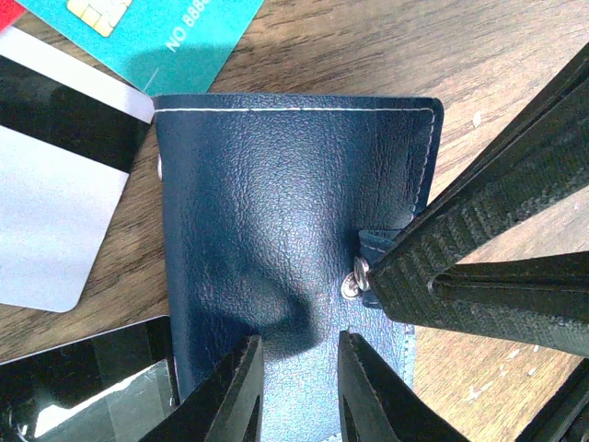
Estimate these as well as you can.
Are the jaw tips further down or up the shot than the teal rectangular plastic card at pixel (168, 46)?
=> down
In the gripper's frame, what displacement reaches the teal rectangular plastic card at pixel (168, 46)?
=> 30 millimetres to the left, then 74 millimetres up, then 19 millimetres forward
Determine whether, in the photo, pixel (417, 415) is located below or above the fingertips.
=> below
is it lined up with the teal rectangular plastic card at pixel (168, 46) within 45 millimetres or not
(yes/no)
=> no
